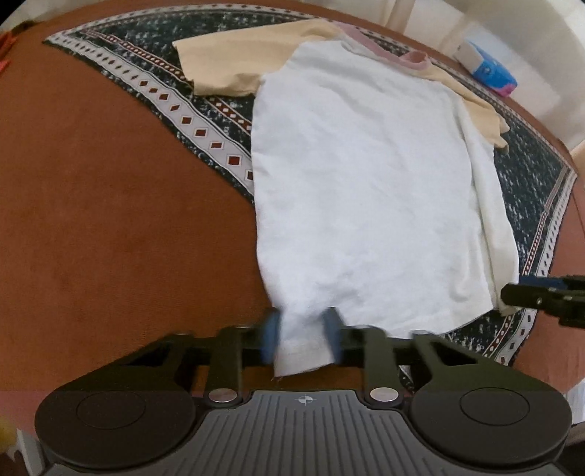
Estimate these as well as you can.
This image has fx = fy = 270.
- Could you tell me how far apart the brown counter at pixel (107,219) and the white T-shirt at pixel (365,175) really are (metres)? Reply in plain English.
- My estimate is 0.20m.
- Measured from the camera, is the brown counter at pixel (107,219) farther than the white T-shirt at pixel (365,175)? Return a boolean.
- False
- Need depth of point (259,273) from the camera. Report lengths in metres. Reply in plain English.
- That's 0.18m.
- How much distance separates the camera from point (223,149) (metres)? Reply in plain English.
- 0.20m from the camera.
